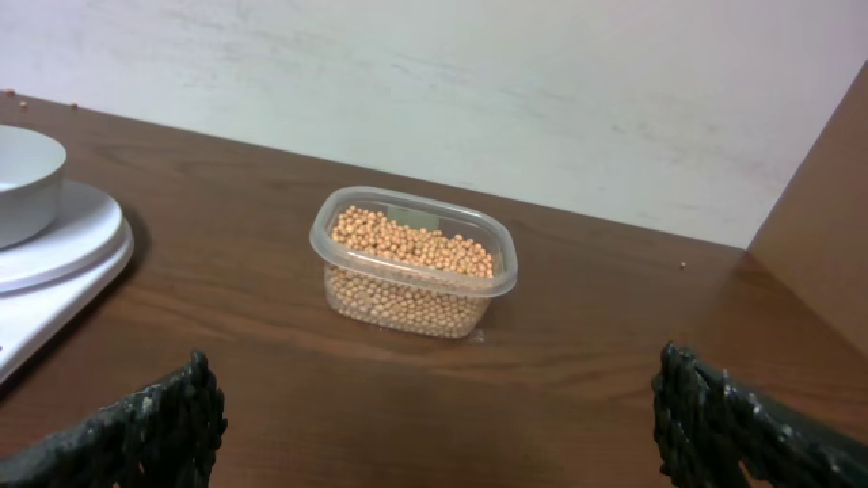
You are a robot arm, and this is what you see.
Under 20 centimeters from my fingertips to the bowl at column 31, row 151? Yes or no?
No
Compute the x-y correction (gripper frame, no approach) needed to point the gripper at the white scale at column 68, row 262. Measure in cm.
Left 23.3 centimeters, down 5.7 centimeters
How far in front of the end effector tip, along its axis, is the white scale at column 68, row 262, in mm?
175 millimeters
